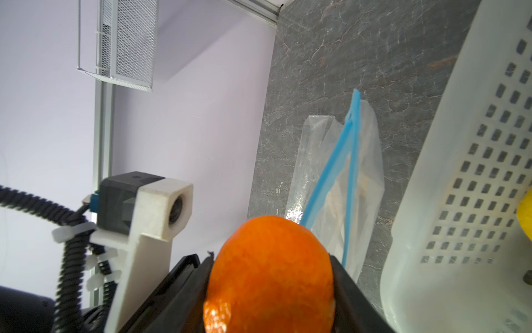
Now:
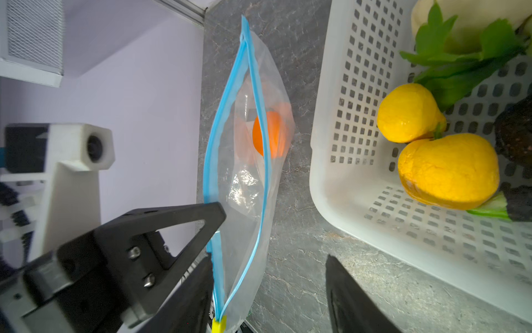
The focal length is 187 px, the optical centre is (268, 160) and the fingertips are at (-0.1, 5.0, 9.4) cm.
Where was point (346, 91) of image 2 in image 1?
[469, 169]
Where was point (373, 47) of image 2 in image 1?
out of view
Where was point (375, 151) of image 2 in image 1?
[501, 246]
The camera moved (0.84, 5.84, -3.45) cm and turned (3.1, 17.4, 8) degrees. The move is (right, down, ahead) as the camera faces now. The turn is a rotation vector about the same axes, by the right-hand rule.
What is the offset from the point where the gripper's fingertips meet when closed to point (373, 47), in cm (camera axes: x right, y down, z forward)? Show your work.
Match in image 1: out of view, so can't triangulate
Depth ≈ 19.0 cm
Right of the camera ≈ 10.6 cm
Down from the camera ≈ -10.7 cm
Offset = (right, down, depth) - fingertips = (10.6, -10.7, 19.0) - (-0.1, 5.0, 9.4) = (10.7, -15.7, 9.6) cm
If I closed now, would that point be between the fingertips? no
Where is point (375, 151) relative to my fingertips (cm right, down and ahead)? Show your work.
Match in image 1: (501, 246)
Lens distortion: small
Without the rotation = (501, 246) rotated by (-3.1, -17.4, -8) degrees = (403, 212)
Disparity in y = 212 - 151 = 61 px
Pixels from centre = 212 - 160 = 52 px
Depth = (focal length * move down - pixels from centre * move ahead) / disparity = (187 * 5.84 - 52 * (-3.45)) / 61 = (1092.08 - (-179.4)) / 61 = 1271.48 / 61 = 20.8 cm
Right of the camera = (x - centre x) * depth / focal length = (375 - 268) * 20.8 / 187 = 11.9 cm
Down from the camera = (y - centre y) * depth / focal length = (151 - 160) * 20.8 / 187 = -1.0 cm
Offset = (right, down, depth) - fingertips = (11.9, -1.0, 20.8) - (-0.1, 5.0, 9.4) = (12.0, -6.0, 11.4) cm
If I closed now, would that point be between the fingertips? no
